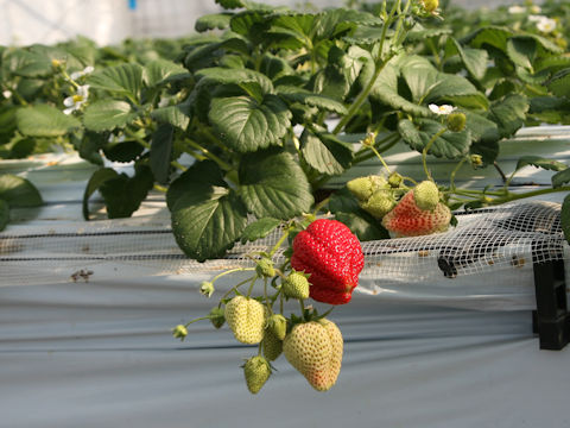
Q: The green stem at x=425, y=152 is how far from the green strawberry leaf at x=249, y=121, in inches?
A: Roughly 5 in
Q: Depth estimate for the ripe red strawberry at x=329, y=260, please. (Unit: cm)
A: Roughly 63 cm
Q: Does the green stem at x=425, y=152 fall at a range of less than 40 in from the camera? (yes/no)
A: Yes
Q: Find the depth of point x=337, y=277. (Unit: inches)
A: Roughly 25 in
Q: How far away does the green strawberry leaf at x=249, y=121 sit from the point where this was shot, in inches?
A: Roughly 29 in
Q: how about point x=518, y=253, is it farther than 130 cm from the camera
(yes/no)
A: No
